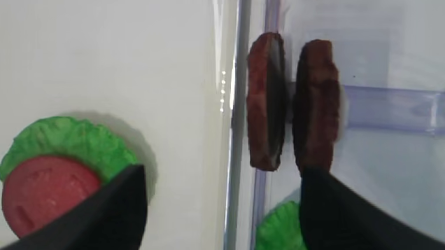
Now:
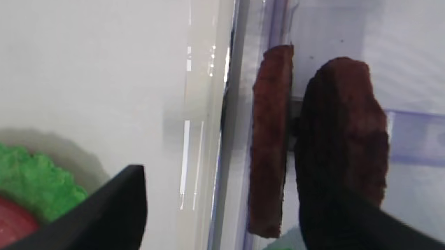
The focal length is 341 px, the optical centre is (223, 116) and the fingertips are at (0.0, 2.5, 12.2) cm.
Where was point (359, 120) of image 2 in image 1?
[317, 72]
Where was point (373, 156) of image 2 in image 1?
[328, 96]
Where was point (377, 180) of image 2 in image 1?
[332, 112]
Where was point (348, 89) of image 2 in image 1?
[313, 56]
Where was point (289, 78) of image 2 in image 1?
[278, 57]
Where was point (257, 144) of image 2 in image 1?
[249, 93]
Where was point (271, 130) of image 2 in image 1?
[258, 82]
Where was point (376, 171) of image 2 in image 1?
[330, 105]
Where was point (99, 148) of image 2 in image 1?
[142, 124]
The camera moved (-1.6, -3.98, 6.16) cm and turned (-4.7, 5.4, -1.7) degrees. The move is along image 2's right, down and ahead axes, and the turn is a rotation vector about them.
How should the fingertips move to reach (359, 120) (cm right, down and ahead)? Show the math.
In image 1: (317, 72)
Lens distortion: small
Without the rotation = (317, 72) rotated by (4.7, -5.4, 1.7) degrees = (286, 47)
Shift in x = 286 - 359 = -73 px
Pixels from centre = 286 - 223 = 63 px
Depth = (focal length × move right - pixels from centre × move ahead) / shift = (341 × (-1.6) - 63 × 6.16) / (-73) = (-545.6 - 388.08) / (-73) = -933.68 / (-73) = 12.8 cm
Right of the camera = (x - centre x) × depth / focal length = (359 - 223) × 12.8 / 341 = 5.1 cm
Down from the camera = (y - centre y) × depth / focal length = (120 - 116) × 12.8 / 341 = 0.2 cm
Offset = (right, down, depth) - fingertips = (5.1, 0.2, 12.8) - (0.0, 2.5, 12.2) = (5.1, -2.3, 0.6) cm
Would the fingertips close on that exact spot? no
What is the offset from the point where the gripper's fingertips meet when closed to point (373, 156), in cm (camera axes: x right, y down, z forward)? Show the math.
In image 1: (328, 96)
Lens distortion: small
Without the rotation = (328, 96) rotated by (4.7, -5.4, 1.7) degrees = (295, 71)
Shift in y = 71 - 156 = -85 px
Pixels from centre = 71 - 116 = -45 px
Depth = (focal length × move down - pixels from centre × move ahead) / shift = (341 × (-3.98) - (-45) × 6.16) / (-85) = (-1357.18 - (-277.2)) / (-85) = -1079.98 / (-85) = 12.7 cm
Right of the camera = (x - centre x) × depth / focal length = (373 - 223) × 12.7 / 341 = 5.6 cm
Down from the camera = (y - centre y) × depth / focal length = (156 - 116) × 12.7 / 341 = 1.5 cm
Offset = (right, down, depth) - fingertips = (5.6, 1.5, 12.7) - (0.0, 2.5, 12.2) = (5.6, -1.0, 0.5) cm
Would the fingertips close on that exact spot? no
